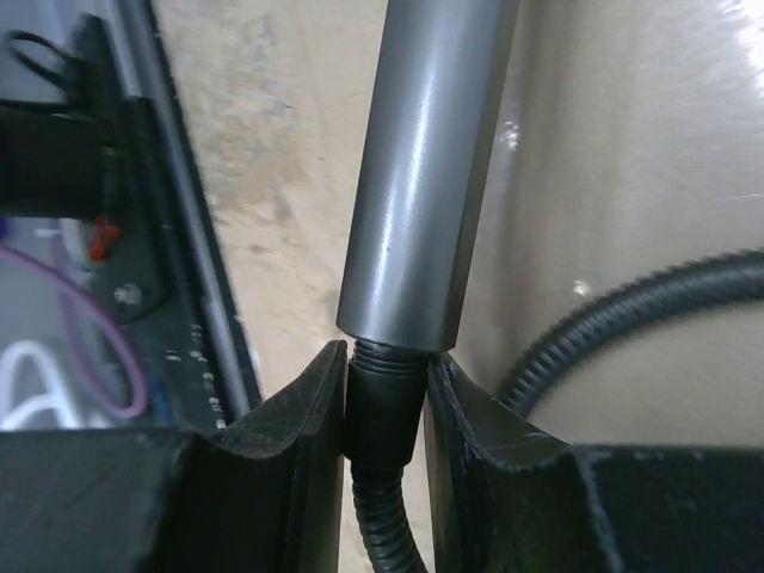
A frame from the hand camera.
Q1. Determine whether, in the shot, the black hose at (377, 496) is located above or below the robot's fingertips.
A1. below

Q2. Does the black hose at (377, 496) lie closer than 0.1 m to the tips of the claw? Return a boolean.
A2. true

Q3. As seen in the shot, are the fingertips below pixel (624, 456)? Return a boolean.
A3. false

